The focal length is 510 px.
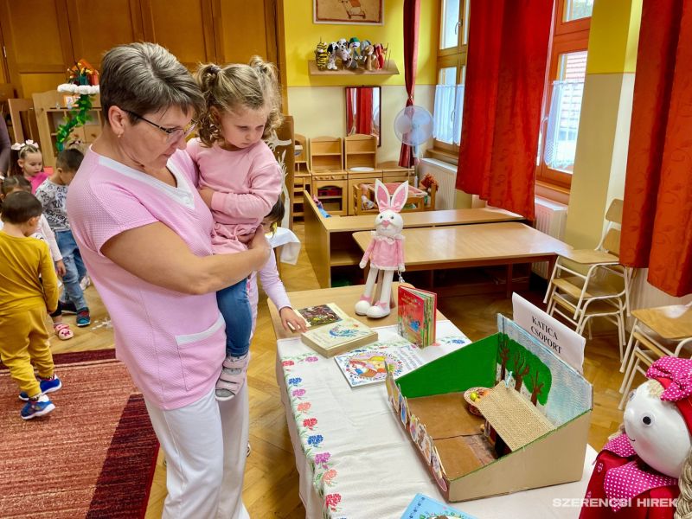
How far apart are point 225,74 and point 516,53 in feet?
11.2

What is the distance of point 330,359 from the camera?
1.61m

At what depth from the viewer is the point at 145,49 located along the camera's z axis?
3.11 ft

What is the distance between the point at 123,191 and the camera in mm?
973

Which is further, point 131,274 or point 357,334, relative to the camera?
point 357,334

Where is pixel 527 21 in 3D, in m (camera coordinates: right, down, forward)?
(1.39, -1.82, 3.87)

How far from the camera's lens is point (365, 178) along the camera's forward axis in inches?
254

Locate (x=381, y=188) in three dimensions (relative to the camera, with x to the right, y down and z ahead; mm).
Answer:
(148, -295, 2088)

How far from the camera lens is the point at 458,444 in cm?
124

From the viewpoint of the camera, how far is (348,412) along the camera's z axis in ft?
4.37

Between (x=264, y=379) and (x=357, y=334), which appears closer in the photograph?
(x=357, y=334)

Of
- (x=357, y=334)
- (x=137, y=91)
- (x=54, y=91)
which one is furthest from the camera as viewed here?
(x=54, y=91)

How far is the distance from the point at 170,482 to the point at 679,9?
3.04 m

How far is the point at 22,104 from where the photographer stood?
5.92 meters

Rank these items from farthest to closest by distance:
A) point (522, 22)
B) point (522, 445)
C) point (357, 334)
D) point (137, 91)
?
point (522, 22)
point (357, 334)
point (522, 445)
point (137, 91)

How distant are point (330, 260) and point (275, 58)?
3.99m

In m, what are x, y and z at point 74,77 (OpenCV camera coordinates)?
(-2.13, -1.43, 3.97)

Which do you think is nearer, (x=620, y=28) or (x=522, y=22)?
(x=620, y=28)

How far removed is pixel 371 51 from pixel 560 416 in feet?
19.3

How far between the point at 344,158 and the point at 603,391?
182 inches

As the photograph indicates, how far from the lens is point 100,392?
8.97 feet

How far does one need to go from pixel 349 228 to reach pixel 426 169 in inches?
120

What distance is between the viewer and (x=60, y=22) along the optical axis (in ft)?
20.0
